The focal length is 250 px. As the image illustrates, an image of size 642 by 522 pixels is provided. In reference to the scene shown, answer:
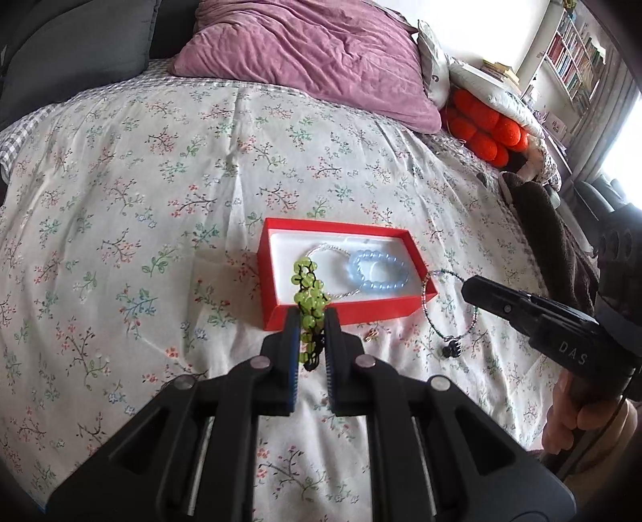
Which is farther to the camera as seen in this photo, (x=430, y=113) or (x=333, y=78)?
(x=430, y=113)

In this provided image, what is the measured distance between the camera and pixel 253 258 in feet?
0.869

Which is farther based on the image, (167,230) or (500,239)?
(500,239)

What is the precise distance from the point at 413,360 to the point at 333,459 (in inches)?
5.56

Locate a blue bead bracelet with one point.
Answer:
[379,272]

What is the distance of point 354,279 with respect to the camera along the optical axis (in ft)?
0.790

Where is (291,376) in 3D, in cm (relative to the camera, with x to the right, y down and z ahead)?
(-0.6, 4.1, 7.5)

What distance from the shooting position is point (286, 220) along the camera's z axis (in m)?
0.239

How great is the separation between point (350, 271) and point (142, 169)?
0.309 m

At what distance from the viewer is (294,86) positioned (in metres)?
0.518

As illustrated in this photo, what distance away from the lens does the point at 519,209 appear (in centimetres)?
48.8

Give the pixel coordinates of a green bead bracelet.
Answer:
[307,287]

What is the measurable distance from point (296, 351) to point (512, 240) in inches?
23.02

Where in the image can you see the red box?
(340,311)

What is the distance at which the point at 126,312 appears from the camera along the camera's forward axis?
0.179 m

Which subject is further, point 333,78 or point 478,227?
point 333,78

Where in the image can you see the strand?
(423,297)

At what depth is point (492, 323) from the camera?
31.0cm

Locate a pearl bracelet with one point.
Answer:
(321, 251)

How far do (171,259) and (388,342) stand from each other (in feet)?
0.814

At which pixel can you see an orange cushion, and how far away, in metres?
[490, 132], 0.669 metres

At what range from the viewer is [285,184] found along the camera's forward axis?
337 millimetres

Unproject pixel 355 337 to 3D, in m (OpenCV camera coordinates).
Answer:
(0.018, 0.034, 0.096)
